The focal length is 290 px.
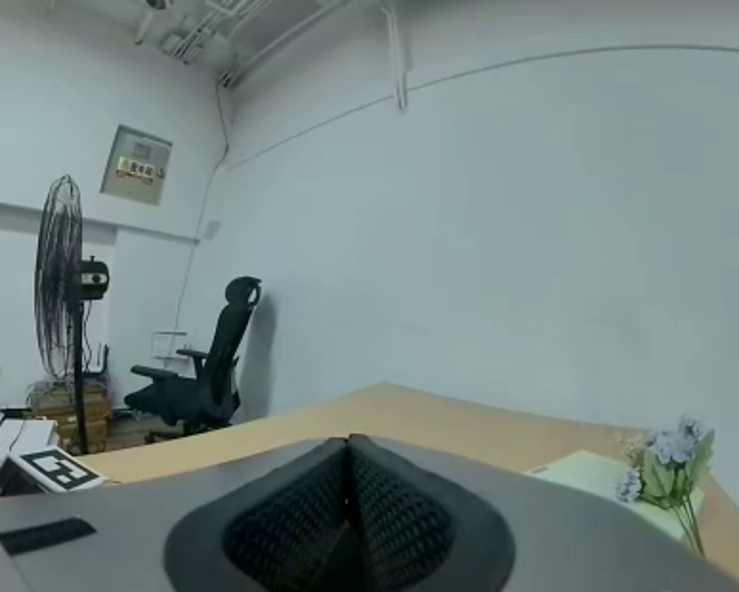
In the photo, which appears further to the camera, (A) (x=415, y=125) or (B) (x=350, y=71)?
(B) (x=350, y=71)

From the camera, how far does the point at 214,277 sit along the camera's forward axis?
1988mm

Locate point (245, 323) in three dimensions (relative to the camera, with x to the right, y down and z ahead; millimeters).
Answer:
(-707, 161, 1558)

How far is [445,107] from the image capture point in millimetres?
1080

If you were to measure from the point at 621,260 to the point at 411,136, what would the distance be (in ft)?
3.097

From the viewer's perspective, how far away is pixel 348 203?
52.35 inches

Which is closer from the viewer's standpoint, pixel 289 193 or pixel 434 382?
pixel 434 382

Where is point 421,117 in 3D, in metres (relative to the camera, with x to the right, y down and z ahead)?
(0.233, -0.788, 1.143)

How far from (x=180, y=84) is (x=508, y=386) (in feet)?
9.609

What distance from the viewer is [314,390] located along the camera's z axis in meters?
1.357

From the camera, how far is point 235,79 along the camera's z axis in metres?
1.994

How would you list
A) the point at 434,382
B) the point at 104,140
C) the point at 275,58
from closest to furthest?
the point at 434,382 < the point at 104,140 < the point at 275,58

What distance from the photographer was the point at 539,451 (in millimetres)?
533

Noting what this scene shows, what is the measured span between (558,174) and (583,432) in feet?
2.608

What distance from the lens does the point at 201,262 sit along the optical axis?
6.804 ft

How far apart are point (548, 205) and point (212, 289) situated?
212.0 centimetres

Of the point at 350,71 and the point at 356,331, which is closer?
the point at 356,331

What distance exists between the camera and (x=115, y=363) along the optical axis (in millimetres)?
1609

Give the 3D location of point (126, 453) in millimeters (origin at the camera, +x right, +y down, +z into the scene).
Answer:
(-410, 274, 366)

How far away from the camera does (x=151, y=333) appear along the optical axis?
182.3 cm

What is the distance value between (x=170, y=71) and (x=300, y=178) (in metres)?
1.627

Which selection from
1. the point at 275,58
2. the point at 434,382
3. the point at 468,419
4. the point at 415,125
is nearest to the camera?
the point at 468,419

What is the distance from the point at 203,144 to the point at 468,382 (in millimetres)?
2516
